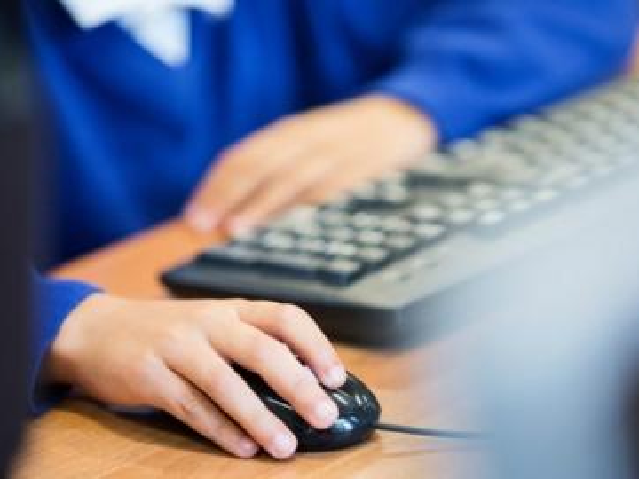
range to the computer mouse located at (x=341, y=430): 96.0 centimetres.
